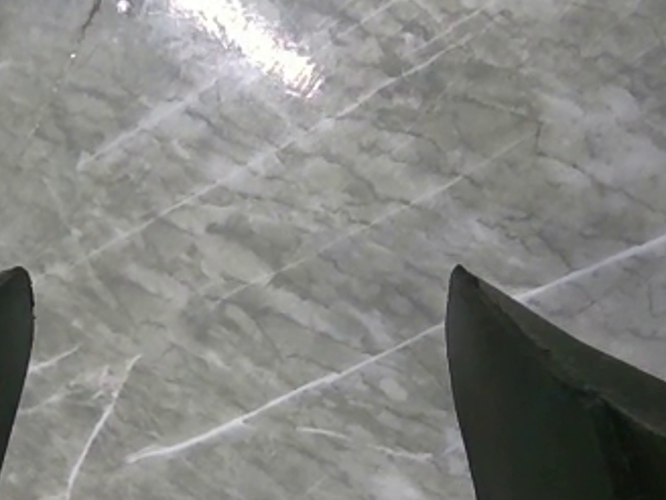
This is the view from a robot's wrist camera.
1. What depth would a depth sensor at the camera report for pixel (35,242)?
(a) 52.0 cm (b) 8.9 cm (c) 16.0 cm (d) 28.8 cm
d
2. Hey, which is nearer the camera, pixel (70,362) or pixel (563,210)?
(a) pixel (563,210) (b) pixel (70,362)
a
3. Estimate the real-world distance between pixel (35,242) and pixel (70,362).
(a) 5.0 cm (b) 19.1 cm (c) 9.7 cm (d) 37.4 cm
a
4. Find the depth of pixel (557,480).
(a) 5.4 cm (b) 9.6 cm
b
5. Guess how far pixel (472,236) is from the lens.
(a) 35.1 cm (b) 11.6 cm (c) 24.2 cm (d) 16.8 cm
c
6. What's the z-distance of pixel (510,340) from the camera?
(a) 20.9 cm (b) 11.3 cm
b
7. Tell me the distance from the camera to pixel (96,25).
(a) 12.0 cm (b) 25.0 cm
b
8. For the log: distance between pixel (510,340) and pixel (557,480)?
2.2 cm.
